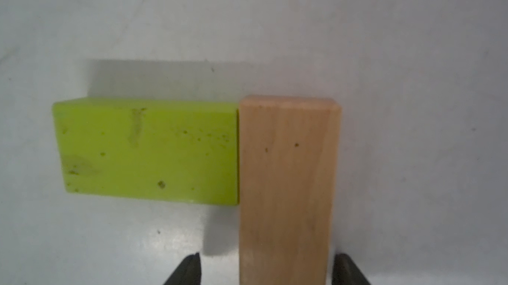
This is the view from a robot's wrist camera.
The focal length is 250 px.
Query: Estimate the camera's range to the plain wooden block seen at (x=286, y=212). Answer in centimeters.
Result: 7.7
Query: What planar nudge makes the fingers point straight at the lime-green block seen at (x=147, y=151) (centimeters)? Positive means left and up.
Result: 3.8, 4.7
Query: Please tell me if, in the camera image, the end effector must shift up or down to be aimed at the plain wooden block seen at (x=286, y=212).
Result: up
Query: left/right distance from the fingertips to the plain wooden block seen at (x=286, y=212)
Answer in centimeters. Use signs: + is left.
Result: -0.6
